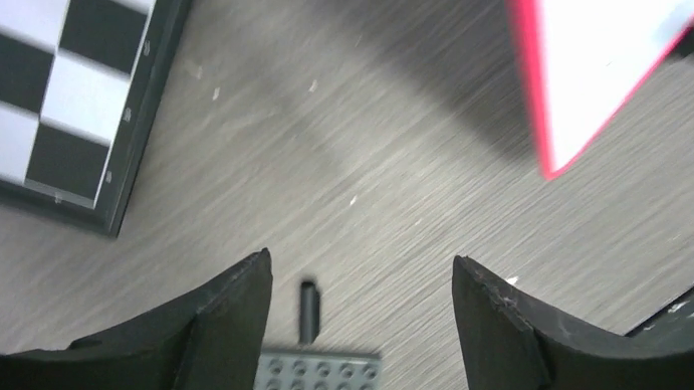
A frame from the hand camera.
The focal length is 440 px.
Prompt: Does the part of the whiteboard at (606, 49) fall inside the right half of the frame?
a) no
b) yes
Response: b

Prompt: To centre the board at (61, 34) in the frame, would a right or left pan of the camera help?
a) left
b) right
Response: a

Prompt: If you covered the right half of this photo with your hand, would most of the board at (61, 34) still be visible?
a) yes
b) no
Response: a

